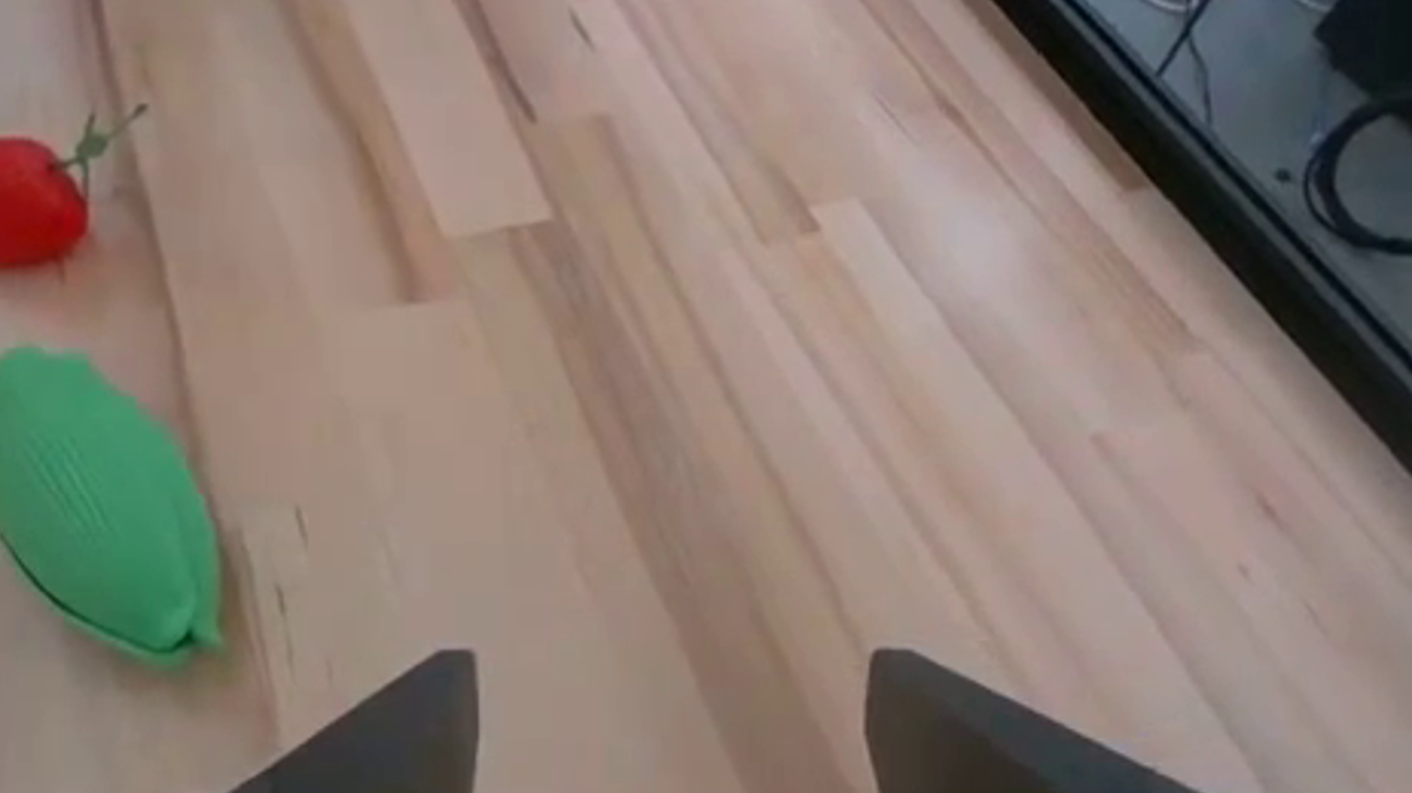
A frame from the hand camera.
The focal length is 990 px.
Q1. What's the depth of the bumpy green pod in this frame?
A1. 0.238 m

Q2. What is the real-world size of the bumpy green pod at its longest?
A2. 0.091 m

